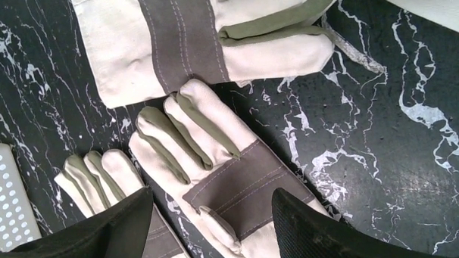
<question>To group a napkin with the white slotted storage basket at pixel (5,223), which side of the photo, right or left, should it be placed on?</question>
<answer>left</answer>
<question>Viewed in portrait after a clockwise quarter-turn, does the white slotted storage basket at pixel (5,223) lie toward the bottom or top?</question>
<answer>top</answer>
